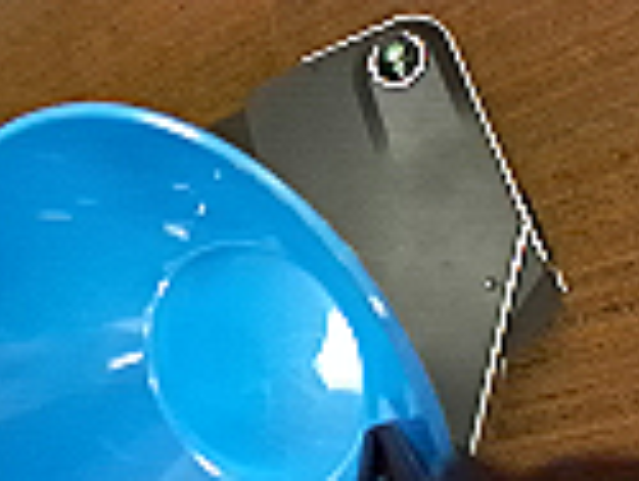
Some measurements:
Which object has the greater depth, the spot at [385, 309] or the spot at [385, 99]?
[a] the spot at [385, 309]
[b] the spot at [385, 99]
b
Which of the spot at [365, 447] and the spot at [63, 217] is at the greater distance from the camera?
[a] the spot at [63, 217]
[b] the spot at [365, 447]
a
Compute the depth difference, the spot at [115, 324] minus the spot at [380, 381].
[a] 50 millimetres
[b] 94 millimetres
a
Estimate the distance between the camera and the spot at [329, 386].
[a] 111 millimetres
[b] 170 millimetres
b
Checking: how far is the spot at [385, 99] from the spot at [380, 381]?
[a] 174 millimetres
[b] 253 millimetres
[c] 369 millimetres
c
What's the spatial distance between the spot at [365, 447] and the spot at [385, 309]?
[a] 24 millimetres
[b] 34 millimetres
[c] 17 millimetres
b
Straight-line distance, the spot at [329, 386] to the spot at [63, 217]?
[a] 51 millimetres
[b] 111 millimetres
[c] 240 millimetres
b
